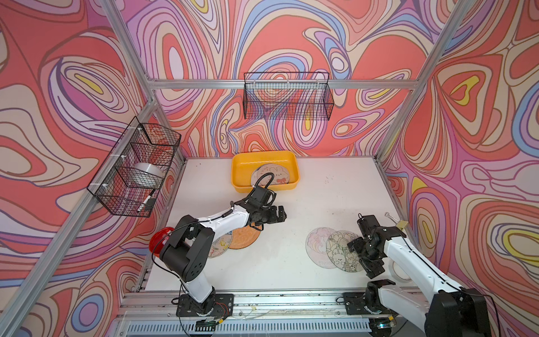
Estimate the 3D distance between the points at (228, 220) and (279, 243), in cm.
40.5
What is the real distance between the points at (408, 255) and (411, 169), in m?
0.60
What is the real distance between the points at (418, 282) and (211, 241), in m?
0.49
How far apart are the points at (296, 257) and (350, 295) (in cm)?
23.6
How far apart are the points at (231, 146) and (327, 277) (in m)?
0.83
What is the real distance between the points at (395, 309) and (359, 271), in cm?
25.5
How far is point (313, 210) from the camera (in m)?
1.01
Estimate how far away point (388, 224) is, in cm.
96.7
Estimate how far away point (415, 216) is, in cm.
96.6
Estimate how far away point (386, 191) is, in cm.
107.8
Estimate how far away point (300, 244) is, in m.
0.90
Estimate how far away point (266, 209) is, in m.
0.81
